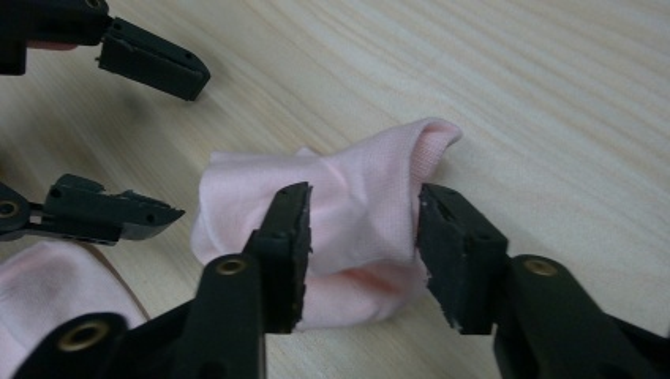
Please determine whether the surface at column 37, row 231 is closer to the camera than the surface at column 289, row 21.
Yes
Could you work out the distance between the surface at column 289, row 21 and the surface at column 628, row 185 (centimeters)? Leave out the unit.
15.9
does the surface at column 214, row 155 sit closer to the lens than the surface at column 60, row 79 does
Yes
what is distance between the surface at column 136, row 89 and the surface at column 37, row 231
Use centimeters. Leave out the unit.
9.9
Next, the distance between the surface at column 60, row 79 and the surface at column 214, row 155. Use centimeters. Leave out the unit.
12.7
Guess how far the surface at column 410, row 236 is from the lens. Use centimeters. Leave out the unit.
9.0
